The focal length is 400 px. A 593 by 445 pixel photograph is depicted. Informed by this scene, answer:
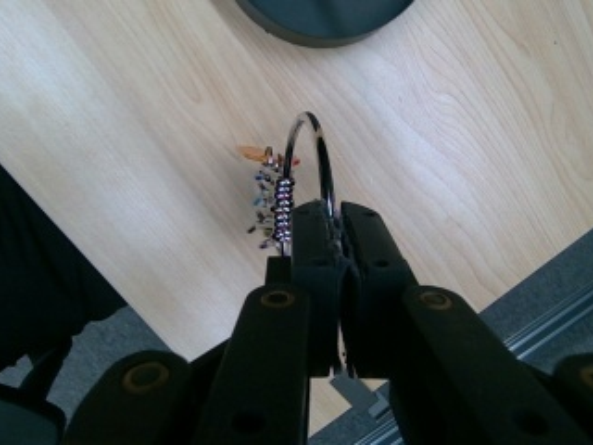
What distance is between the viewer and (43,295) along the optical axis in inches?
13.22

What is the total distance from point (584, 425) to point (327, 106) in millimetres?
271

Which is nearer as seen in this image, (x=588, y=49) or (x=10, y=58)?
(x=10, y=58)

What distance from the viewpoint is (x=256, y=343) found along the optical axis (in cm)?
6.2

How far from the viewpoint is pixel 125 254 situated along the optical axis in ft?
0.986

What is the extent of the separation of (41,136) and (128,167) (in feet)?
0.198

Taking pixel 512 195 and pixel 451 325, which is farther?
pixel 512 195

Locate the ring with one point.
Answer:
(312, 158)

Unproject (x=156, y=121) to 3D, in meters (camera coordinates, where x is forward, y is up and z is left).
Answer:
(0.285, 0.071, 0.099)

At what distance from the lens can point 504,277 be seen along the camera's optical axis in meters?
0.350

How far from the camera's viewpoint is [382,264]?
0.082m

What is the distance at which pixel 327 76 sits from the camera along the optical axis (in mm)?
293

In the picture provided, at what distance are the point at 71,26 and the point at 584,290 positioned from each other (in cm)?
130.6

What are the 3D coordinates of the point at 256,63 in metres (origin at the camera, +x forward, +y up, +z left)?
(0.285, 0.112, 0.028)

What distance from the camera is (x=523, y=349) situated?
3.648 ft

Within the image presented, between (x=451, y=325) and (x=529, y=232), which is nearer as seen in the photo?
(x=451, y=325)

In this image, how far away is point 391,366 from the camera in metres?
0.081

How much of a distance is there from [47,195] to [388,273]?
28.5cm
